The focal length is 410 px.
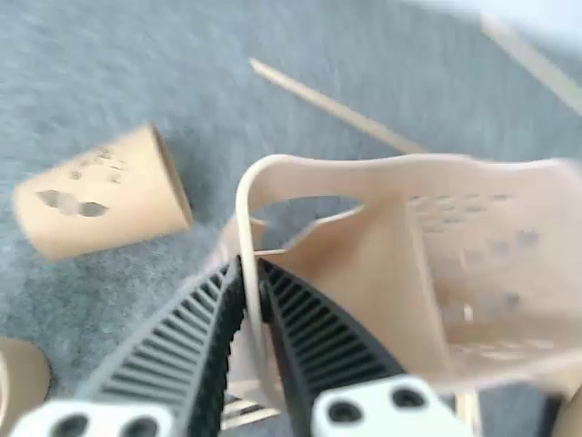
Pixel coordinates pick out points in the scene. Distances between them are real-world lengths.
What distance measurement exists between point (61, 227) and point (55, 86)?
0.407 ft

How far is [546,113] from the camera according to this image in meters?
0.357

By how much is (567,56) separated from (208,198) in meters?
0.347

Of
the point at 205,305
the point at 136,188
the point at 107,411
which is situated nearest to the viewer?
the point at 107,411

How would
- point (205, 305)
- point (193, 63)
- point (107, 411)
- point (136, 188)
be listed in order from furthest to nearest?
point (193, 63), point (136, 188), point (205, 305), point (107, 411)

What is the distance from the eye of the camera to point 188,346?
0.092 metres

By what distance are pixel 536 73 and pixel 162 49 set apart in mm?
318

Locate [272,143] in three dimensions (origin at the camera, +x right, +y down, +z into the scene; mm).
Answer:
(-7, -53, 307)

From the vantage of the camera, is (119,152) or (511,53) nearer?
(119,152)

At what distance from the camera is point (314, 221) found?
30.2cm

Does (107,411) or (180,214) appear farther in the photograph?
(180,214)

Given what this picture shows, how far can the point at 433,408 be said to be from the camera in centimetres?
7.2

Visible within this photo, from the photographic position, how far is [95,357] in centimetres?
25.5

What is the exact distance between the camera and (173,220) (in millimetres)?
239

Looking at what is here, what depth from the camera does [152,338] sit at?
0.310 feet

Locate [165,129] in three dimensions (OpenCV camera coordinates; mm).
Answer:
(-84, -61, 298)

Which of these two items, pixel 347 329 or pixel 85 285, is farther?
pixel 85 285

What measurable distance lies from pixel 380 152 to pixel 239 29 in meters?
0.146

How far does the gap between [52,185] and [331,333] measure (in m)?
0.196

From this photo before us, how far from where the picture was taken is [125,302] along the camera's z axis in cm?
26.4

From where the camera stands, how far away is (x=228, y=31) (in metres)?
0.321

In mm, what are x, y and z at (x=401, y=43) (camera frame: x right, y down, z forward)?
(100, -143, 348)

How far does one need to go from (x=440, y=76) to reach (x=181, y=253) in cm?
25.6
